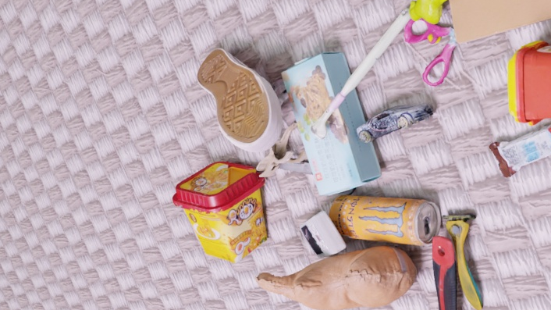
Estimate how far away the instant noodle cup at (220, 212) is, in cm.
109.3
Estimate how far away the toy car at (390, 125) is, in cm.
87.9
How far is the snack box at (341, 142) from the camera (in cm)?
92.9
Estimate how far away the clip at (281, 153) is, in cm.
102.2
